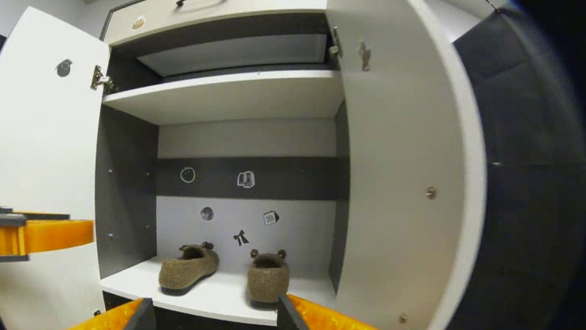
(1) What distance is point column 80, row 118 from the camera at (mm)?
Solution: 343 millimetres
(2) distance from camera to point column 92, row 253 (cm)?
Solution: 35.1 centimetres
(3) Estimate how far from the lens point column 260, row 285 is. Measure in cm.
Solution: 36.6 centimetres
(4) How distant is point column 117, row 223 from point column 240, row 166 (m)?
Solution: 0.351 metres
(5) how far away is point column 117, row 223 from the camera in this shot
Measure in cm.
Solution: 45.0 centimetres
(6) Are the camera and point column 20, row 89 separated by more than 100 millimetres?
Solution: yes
